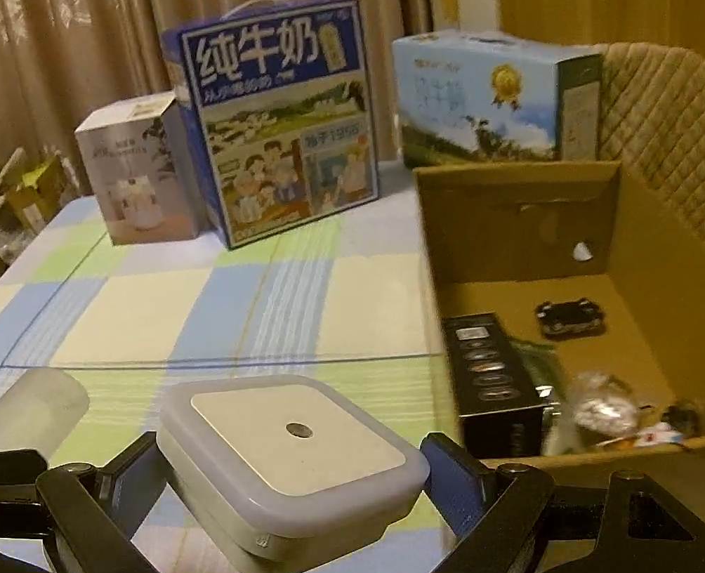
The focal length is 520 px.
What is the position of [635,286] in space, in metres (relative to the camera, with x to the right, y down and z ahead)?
(0.269, -0.003, 0.449)

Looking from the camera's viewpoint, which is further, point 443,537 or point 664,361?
point 664,361

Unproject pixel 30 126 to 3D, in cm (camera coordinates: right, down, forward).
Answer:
(-113.4, -59.7, 157.2)

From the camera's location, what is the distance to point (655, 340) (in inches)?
16.09

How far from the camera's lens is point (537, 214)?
480 millimetres

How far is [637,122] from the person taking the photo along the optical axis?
0.705 metres

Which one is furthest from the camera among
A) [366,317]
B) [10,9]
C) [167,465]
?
[10,9]

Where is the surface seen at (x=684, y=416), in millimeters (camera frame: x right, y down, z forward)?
(246, 89, 321)

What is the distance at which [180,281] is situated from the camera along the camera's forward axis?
594 mm

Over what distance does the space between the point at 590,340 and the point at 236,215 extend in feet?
1.372

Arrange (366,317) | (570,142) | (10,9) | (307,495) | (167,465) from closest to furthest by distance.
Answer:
1. (307,495)
2. (167,465)
3. (366,317)
4. (570,142)
5. (10,9)

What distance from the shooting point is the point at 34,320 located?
0.555 meters

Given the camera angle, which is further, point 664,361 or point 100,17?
point 100,17

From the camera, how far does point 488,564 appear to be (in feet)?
0.210

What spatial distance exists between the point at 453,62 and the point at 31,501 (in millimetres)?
670

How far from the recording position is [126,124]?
0.581m

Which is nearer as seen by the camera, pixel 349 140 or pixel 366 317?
pixel 366 317

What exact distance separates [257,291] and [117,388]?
184 millimetres

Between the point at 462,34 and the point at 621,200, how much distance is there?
14.70 inches

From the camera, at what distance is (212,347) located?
19.25 inches

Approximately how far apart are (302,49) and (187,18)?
1117 millimetres

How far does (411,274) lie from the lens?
0.559 meters

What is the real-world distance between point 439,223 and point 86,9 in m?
1.527
